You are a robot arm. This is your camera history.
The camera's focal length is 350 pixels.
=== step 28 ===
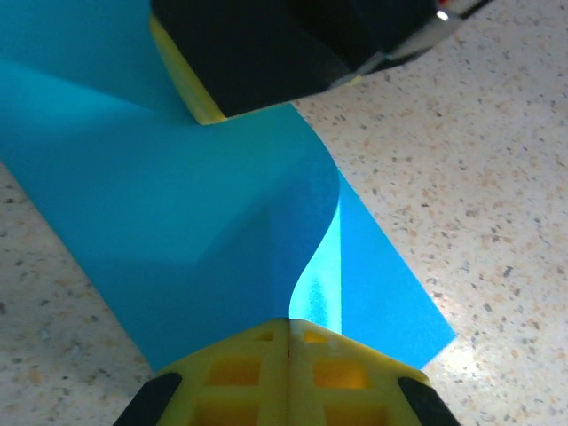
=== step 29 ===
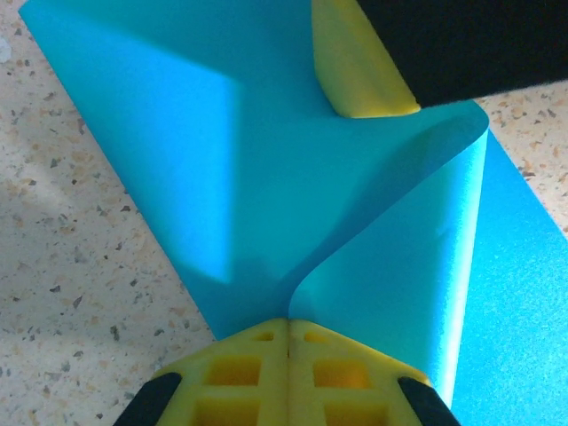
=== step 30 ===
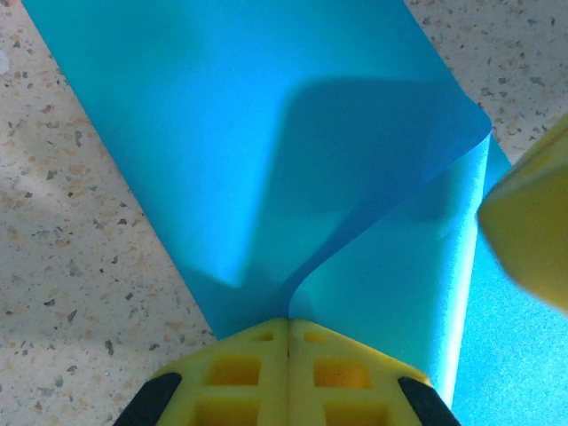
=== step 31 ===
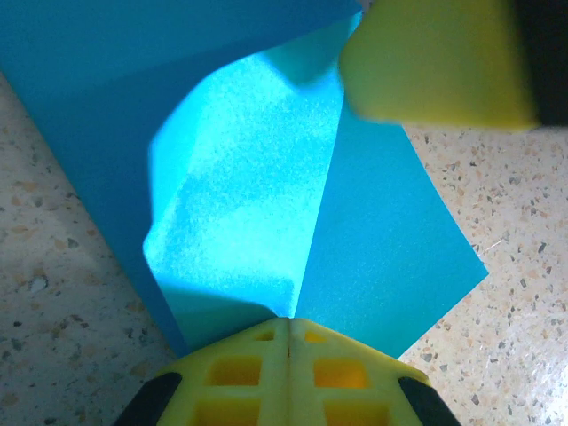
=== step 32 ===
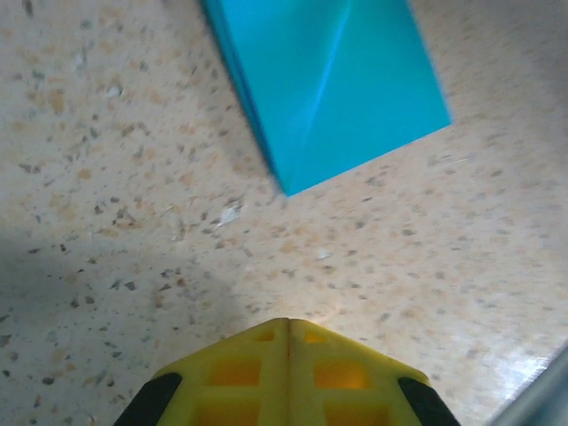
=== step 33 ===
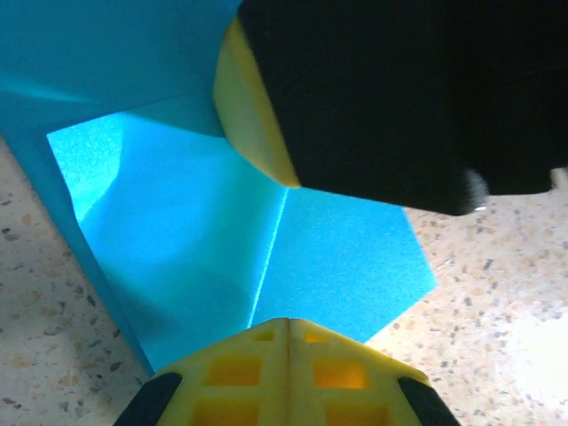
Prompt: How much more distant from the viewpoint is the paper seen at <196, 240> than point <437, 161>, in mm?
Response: The gap is 41mm.

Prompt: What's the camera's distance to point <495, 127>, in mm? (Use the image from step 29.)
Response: That's 98mm.

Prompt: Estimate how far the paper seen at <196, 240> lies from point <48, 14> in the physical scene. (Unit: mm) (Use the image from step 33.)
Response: Straight line: 70mm.

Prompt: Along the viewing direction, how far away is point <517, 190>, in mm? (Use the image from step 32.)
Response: Its depth is about 173mm.

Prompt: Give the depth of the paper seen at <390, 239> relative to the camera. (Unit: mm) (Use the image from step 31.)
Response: I'd say 112mm.

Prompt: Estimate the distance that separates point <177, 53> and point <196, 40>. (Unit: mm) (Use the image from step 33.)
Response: 7mm

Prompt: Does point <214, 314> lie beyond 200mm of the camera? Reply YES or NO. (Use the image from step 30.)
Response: NO

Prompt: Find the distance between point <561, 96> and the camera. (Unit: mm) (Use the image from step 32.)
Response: 202mm.

